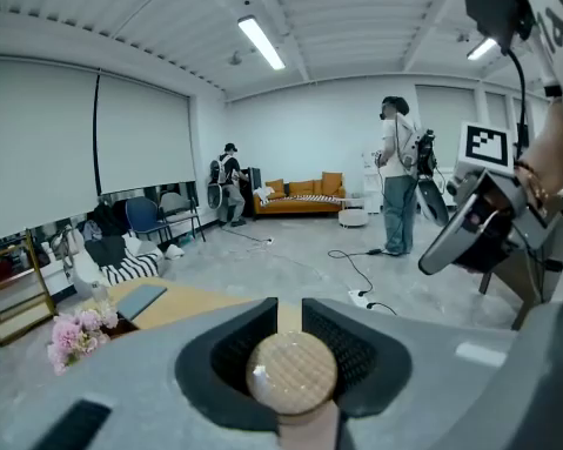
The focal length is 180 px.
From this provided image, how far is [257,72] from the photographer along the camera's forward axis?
2718mm

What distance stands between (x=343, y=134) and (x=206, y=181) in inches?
112.70

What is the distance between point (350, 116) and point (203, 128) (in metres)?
2.895

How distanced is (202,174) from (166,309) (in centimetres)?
311.6

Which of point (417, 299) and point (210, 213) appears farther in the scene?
point (210, 213)

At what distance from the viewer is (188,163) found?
303.0 cm

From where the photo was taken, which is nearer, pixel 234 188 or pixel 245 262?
pixel 245 262

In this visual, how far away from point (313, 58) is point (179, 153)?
9.674 ft

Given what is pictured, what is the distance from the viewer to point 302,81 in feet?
9.417

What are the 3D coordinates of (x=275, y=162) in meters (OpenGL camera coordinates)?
(-0.134, 1.349, -3.687)

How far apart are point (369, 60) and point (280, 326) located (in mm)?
4090

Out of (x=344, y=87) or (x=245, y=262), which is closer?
(x=245, y=262)

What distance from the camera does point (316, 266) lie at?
1.632 metres

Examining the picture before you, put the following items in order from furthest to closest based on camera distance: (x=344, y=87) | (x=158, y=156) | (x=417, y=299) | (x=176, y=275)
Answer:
(x=344, y=87) > (x=158, y=156) > (x=176, y=275) > (x=417, y=299)

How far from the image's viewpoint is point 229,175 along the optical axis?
2.960 m

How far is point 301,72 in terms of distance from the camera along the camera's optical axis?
255.8cm

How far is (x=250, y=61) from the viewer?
7.712ft

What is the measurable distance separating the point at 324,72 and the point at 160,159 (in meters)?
3.431

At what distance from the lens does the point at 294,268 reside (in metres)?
1.639

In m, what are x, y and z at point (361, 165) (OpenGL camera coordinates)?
(1.572, 1.172, -3.169)

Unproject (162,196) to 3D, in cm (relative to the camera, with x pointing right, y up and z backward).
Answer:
(-177.7, 39.7, -236.7)

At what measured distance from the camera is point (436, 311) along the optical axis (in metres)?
0.831

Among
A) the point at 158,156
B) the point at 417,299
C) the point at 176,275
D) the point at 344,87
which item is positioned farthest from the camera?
the point at 344,87
